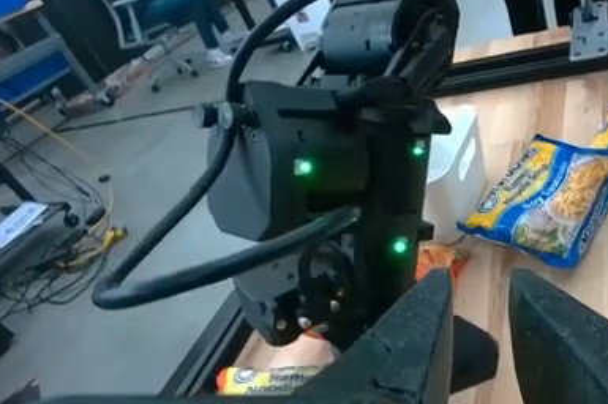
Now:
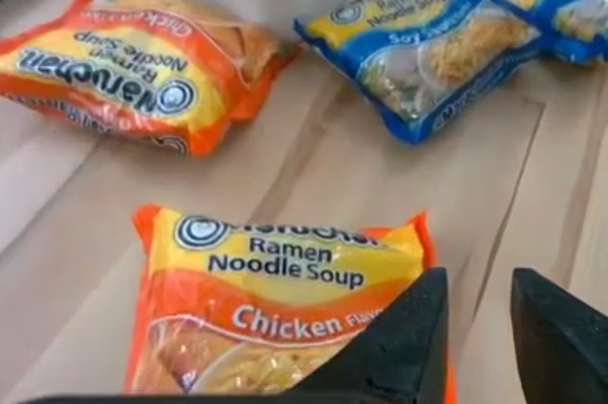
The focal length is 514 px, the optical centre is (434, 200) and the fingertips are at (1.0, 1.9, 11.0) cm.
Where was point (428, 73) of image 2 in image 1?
[559, 217]
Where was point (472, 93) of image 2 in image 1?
[596, 218]
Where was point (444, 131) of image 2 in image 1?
[588, 251]
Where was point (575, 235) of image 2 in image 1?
out of view
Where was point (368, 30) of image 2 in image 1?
[506, 208]
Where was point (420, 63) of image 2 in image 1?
[551, 213]
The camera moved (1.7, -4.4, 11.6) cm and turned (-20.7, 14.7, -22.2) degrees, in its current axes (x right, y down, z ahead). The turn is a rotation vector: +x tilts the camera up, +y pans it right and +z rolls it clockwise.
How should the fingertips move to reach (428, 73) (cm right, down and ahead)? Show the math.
Same point in image 1: (559, 217)
Lens distortion: small
With the camera's turn undone = (559, 217) rotated by (20.7, -14.7, 22.2) degrees = (450, 53)
Shift in x = 450 - 428 = 22 px
Pixels from centre = 450 - 434 = 16 px
Depth = (focal length × move right - pixels from centre × move ahead) / shift = (514 × 1.7 - 16 × 11.6) / 22 = (873.8 - 185.6) / 22 = 688.2 / 22 = 31.3 cm
Right of the camera = (x - centre x) × depth / focal length = (428 - 434) × 31.3 / 514 = -0.4 cm
Down from the camera = (y - centre y) × depth / focal length = (73 - 200) × 31.3 / 514 = -7.7 cm
Offset = (right, down, depth) - fingertips = (-0.4, -7.7, 31.3) - (1.0, 1.9, 11.0) = (-1.4, -9.6, 20.3) cm
Would the fingertips close on that exact spot? no
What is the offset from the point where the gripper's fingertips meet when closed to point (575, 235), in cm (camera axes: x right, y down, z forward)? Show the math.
Same point in image 1: out of view, so can't triangulate
Estimated depth ≈ 30.2 cm
Right of the camera = (x - centre x) × depth / focal length = (575 - 434) × 30.2 / 514 = 8.3 cm
Down from the camera = (y - centre y) × depth / focal length = (235 - 200) × 30.2 / 514 = 2.1 cm
Offset = (right, down, depth) - fingertips = (8.3, 2.1, 30.2) - (1.0, 1.9, 11.0) = (7.3, 0.2, 19.2) cm
Would the fingertips close on that exact spot? no
